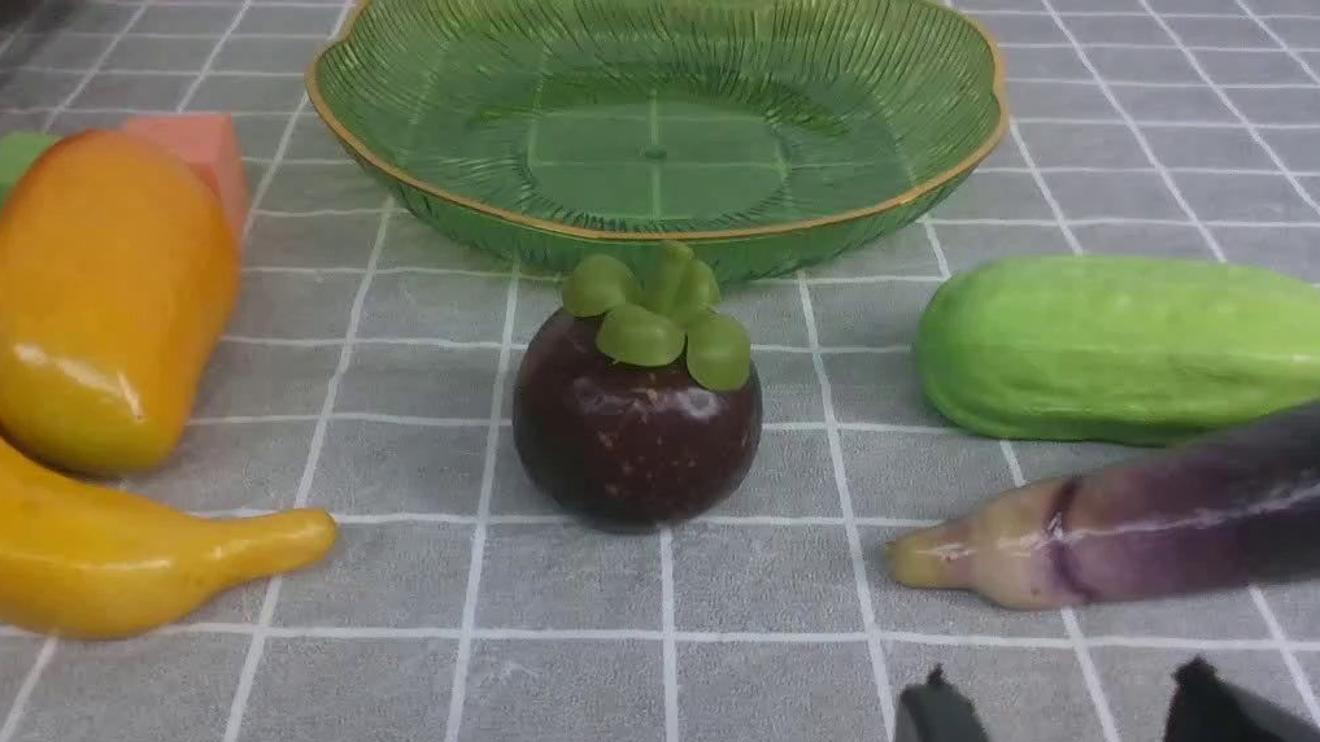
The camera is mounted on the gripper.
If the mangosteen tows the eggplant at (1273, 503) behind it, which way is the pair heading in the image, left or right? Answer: left
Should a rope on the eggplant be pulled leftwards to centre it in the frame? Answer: yes
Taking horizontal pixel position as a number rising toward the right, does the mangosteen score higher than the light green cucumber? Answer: no
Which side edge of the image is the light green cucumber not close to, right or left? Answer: left
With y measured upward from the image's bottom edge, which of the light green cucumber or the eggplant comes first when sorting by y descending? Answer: the light green cucumber
